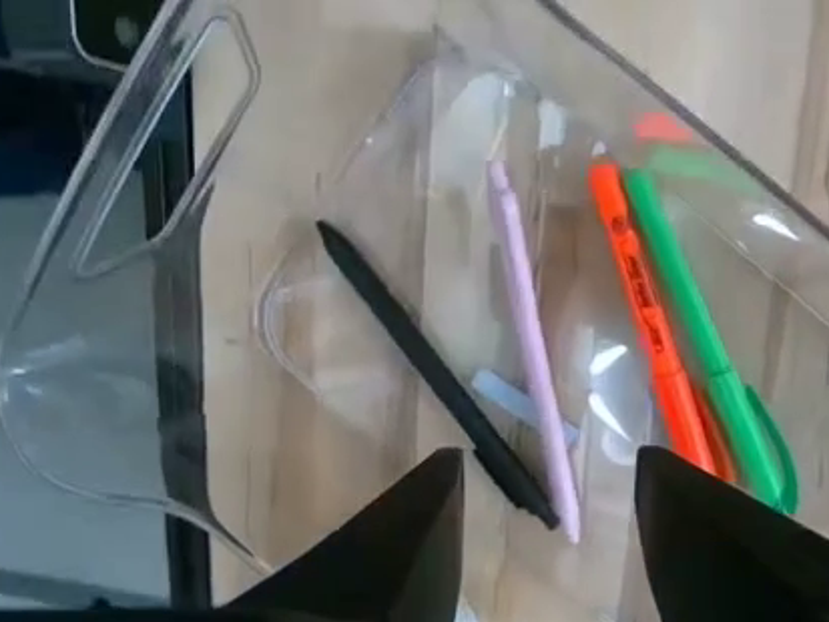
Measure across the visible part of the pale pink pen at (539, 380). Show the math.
Actual span ≈ 15.3 cm
Edges: (495, 160), (572, 542)
Apparent span = sqrt((572 - 495)^2 + (542 - 160)^2) = 390 px
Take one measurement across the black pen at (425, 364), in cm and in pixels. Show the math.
Actual span ≈ 15.2 cm
Edges: (318, 224), (552, 529)
Apparent span = sqrt((552 - 318)^2 + (529 - 224)^2) = 384 px
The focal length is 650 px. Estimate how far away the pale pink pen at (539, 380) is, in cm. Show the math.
Distance = focal length * actual span / apparent span = 650 * 15.3 / 390 = 25.5 cm
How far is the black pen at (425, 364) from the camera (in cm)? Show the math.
Distance = focal length * actual span / apparent span = 650 * 15.2 / 384 = 25.7 cm
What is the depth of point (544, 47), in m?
0.224
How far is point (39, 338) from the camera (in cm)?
28.5
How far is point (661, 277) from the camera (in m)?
0.232
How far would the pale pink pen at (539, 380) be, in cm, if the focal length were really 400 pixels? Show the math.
Distance = focal length * actual span / apparent span = 400 * 15.3 / 390 = 15.7 cm
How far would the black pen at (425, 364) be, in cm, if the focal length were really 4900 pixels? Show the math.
Distance = focal length * actual span / apparent span = 4900 * 15.2 / 384 = 194.0 cm
